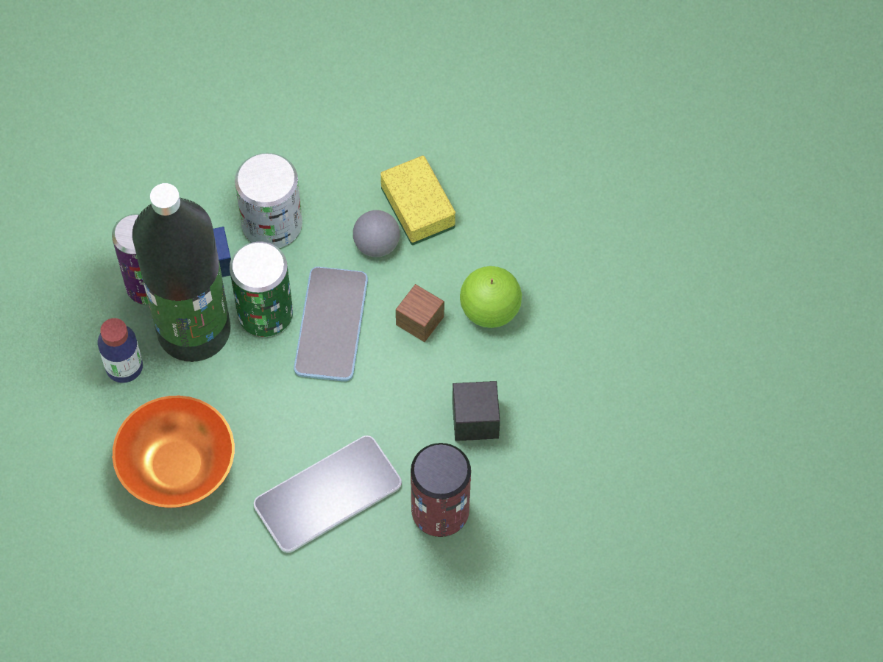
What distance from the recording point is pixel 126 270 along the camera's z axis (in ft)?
8.07

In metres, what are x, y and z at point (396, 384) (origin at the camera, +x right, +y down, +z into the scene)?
(-0.053, 0.063, 2.487)

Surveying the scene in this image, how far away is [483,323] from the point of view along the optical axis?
2.48m

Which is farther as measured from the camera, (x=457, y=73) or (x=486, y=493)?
(x=457, y=73)

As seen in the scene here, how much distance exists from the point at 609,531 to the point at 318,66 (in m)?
0.72

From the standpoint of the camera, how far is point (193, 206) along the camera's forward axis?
2298 mm

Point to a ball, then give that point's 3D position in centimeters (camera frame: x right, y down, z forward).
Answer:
[376,233], at (-7.7, -11.6, 251.8)

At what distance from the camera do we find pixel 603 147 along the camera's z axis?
2636mm

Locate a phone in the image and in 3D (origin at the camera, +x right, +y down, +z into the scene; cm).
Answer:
[327, 493], at (-13.0, 18.6, 241.5)

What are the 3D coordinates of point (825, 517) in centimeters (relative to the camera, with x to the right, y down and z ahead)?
(43.8, 21.2, 241.4)

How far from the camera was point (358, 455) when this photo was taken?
243.7cm

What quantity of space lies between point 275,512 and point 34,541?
274mm

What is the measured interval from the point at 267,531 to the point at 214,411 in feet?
0.49

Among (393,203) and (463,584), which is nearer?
(463,584)

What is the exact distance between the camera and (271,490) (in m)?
2.42

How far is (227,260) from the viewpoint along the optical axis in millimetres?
2517

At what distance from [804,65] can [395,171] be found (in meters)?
0.55

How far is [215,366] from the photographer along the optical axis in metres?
2.50
